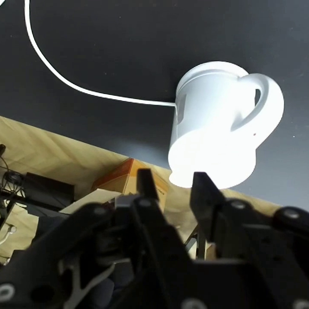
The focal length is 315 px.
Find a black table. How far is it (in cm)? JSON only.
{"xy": [106, 38], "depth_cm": 55.8}
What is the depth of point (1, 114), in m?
0.769
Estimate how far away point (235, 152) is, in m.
0.433
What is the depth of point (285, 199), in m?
0.741
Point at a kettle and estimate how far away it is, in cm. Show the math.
Position in the image: (215, 124)
Endpoints: (173, 121), (272, 133)
Size in the image = sqrt((272 - 173)**2 + (133 - 121)**2) = 100 px
True size ~ 14.5 cm
Depth = focal length * true size / size in the image = 315 * 14.5 / 100 = 45.7 cm
